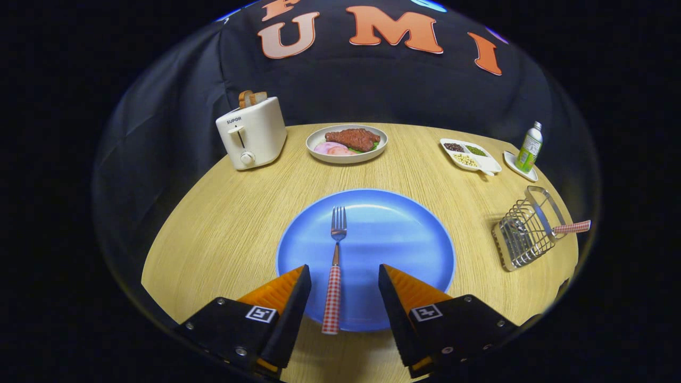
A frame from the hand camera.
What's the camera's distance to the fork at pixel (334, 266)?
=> 16.7 cm.
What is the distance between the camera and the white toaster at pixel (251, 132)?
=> 29.8 cm.
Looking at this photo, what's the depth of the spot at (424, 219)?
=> 21.0 cm.
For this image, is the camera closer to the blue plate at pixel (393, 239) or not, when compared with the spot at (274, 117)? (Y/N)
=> Y.
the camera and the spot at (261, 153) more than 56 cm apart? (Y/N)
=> N.
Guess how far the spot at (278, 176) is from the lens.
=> 34.5 cm.
